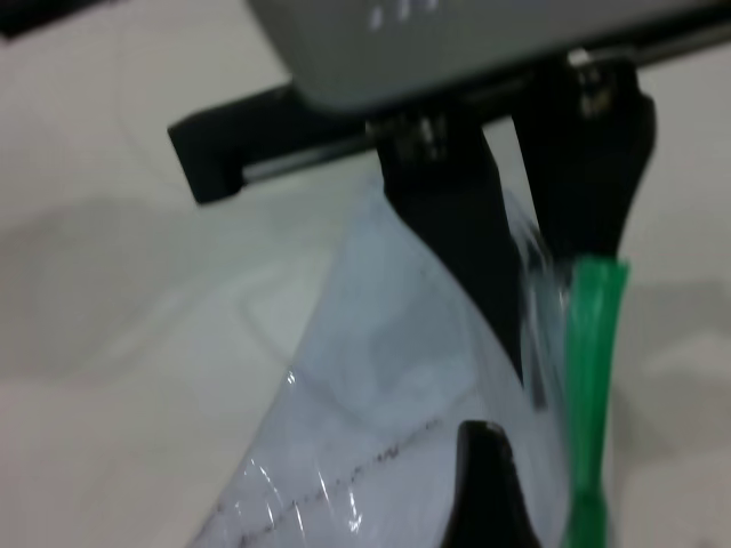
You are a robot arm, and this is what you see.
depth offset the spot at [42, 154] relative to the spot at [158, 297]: 7.8 cm
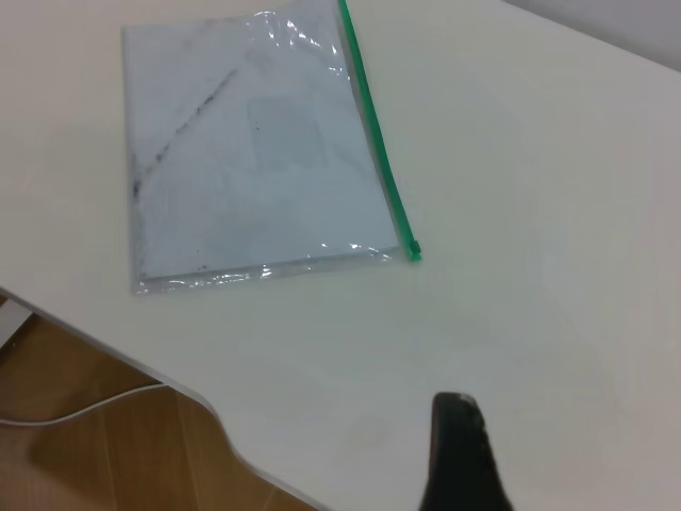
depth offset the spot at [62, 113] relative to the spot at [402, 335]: 9.0 cm
